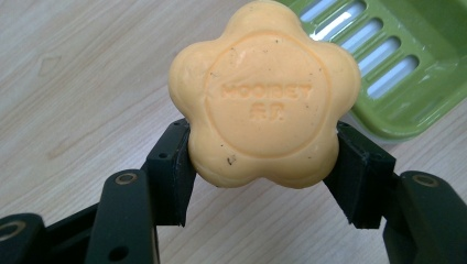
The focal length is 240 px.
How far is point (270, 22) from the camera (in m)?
0.07
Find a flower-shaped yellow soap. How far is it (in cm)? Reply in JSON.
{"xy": [264, 84], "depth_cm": 6.2}
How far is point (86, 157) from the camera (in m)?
0.17
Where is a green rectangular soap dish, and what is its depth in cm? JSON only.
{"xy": [402, 35], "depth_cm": 15.5}
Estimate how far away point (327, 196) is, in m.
0.16
